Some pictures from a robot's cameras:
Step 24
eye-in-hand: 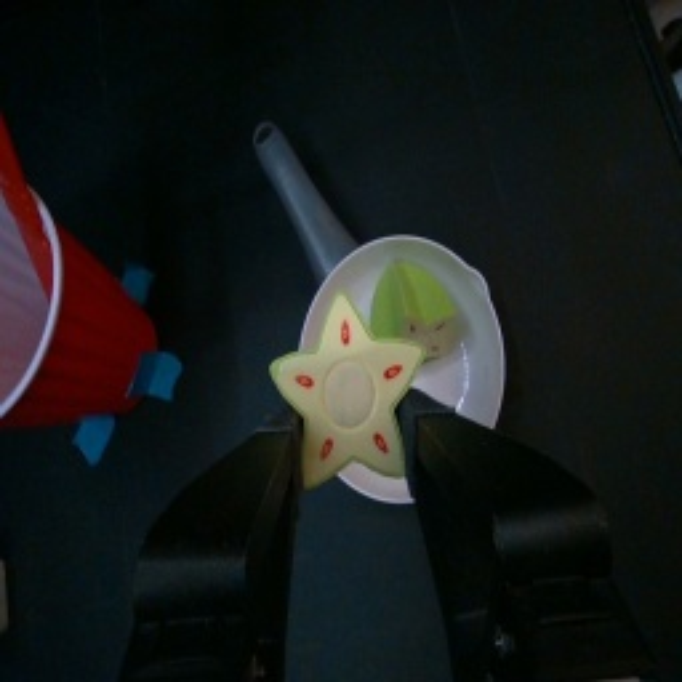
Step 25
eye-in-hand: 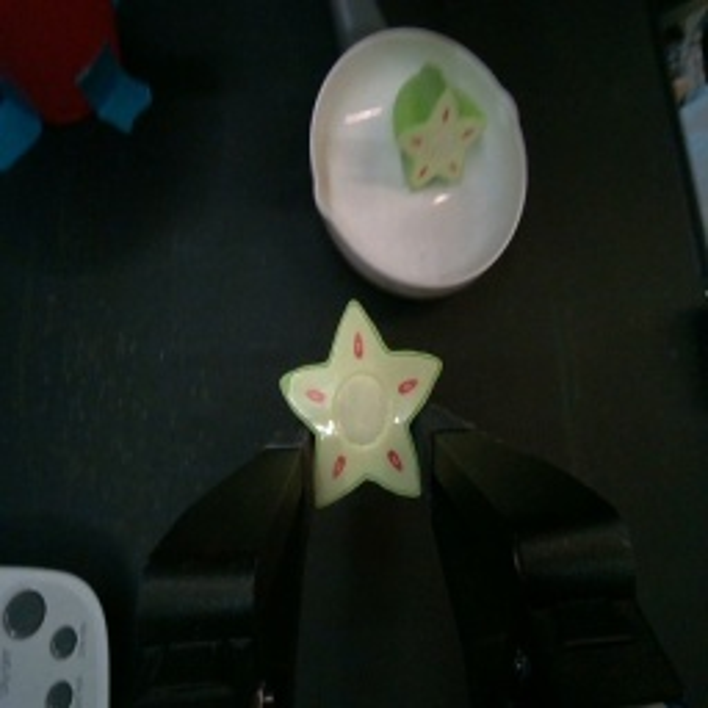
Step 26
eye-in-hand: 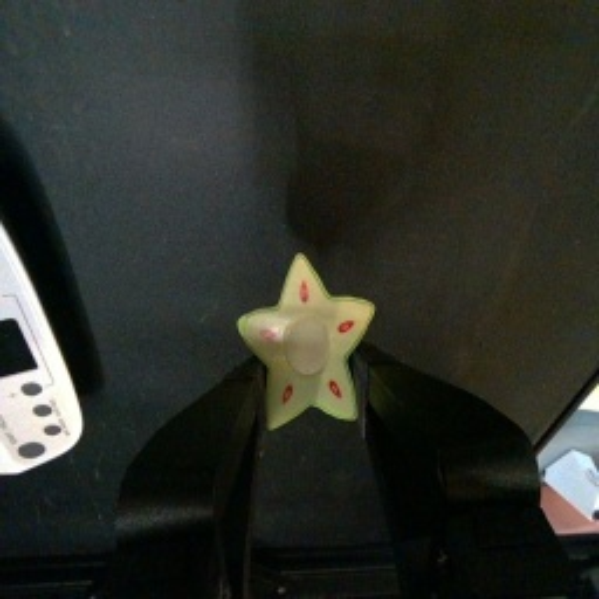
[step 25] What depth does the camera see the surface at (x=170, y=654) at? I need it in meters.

Around 0.069 meters

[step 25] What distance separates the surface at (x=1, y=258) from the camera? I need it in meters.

Around 0.216 meters

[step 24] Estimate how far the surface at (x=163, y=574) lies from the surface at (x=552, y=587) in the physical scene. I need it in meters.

Around 0.066 meters

